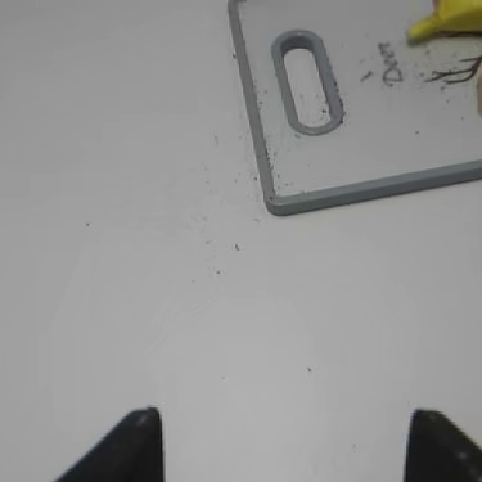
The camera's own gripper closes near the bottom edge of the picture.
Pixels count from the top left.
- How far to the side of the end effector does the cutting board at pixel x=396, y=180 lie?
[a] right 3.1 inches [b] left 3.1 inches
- [a] right 3.1 inches
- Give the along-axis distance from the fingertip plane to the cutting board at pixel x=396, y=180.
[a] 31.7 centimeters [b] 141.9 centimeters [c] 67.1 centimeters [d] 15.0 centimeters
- [a] 31.7 centimeters
